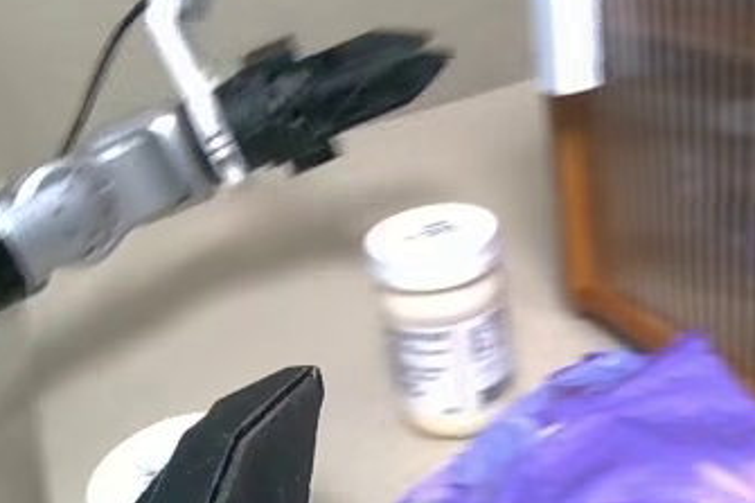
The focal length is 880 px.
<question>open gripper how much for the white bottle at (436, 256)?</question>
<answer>5.5 centimetres</answer>
